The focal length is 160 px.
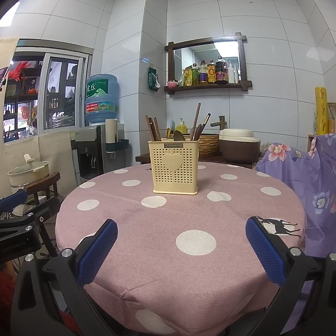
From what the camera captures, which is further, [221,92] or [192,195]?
[221,92]

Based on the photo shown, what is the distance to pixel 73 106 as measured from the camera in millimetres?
1155

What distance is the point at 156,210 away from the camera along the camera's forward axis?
370mm

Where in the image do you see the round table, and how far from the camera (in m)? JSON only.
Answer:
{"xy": [155, 248], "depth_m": 0.240}

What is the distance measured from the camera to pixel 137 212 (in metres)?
0.37

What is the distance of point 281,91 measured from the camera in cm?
90.9

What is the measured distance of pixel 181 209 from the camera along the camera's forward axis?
372 millimetres

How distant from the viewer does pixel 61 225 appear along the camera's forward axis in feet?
0.97

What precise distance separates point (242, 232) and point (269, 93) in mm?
1211

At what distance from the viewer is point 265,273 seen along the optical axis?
0.507 ft

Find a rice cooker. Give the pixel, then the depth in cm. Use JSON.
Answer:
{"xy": [238, 146], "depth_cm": 75.6}

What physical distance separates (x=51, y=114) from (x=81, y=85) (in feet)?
1.19

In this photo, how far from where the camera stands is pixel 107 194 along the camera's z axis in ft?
1.55

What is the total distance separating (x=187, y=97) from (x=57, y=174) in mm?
1181

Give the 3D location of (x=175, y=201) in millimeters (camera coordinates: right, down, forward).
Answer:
(18, 89, 416)

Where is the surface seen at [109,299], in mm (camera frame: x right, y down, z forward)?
(-91, 187, 158)

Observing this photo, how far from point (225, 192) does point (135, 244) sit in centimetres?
30.7

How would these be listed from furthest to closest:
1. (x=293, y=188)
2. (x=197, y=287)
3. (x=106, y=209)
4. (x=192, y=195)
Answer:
(x=293, y=188) > (x=192, y=195) > (x=106, y=209) > (x=197, y=287)

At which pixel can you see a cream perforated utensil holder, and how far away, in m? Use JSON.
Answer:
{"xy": [174, 167], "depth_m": 0.440}

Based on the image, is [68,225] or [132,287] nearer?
[132,287]
